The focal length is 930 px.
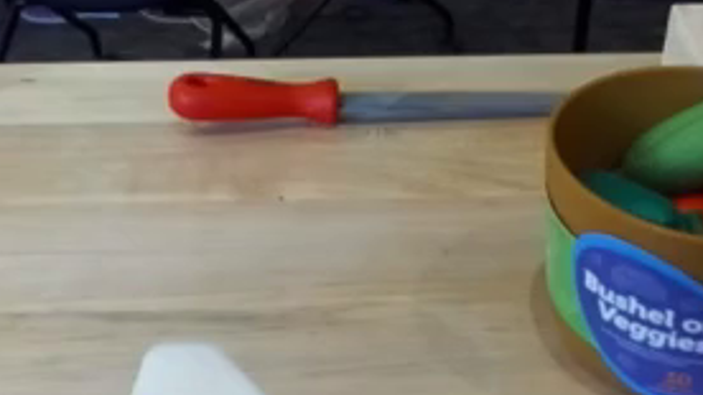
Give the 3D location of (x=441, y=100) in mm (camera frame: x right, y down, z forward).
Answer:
(59, -62, 599)

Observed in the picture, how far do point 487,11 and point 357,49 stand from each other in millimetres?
486

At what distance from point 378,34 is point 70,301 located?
239.4 cm

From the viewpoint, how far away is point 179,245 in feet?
1.613

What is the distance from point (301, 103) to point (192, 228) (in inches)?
4.69

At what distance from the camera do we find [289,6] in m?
2.855

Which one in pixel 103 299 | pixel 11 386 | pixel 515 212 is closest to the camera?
pixel 11 386

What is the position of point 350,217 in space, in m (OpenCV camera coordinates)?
(0.000, 0.011, 0.508)

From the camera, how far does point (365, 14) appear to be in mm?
2902

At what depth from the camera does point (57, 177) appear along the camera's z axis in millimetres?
553

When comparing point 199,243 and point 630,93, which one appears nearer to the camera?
point 630,93

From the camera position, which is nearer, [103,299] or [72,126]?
[103,299]

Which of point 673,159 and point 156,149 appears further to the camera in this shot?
point 156,149

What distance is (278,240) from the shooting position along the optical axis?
49.2 cm

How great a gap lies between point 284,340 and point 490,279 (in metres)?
0.109

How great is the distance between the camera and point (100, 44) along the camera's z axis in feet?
8.876

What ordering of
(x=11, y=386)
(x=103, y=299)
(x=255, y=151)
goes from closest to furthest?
1. (x=11, y=386)
2. (x=103, y=299)
3. (x=255, y=151)

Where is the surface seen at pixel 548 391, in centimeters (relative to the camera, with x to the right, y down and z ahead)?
(8.6, 8.4, 39.6)

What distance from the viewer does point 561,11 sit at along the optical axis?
288.6cm

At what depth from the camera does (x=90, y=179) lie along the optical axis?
54.9 cm

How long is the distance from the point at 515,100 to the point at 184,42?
2.282 meters

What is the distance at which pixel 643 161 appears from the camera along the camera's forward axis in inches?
16.57

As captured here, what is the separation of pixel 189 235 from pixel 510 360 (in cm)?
18.8
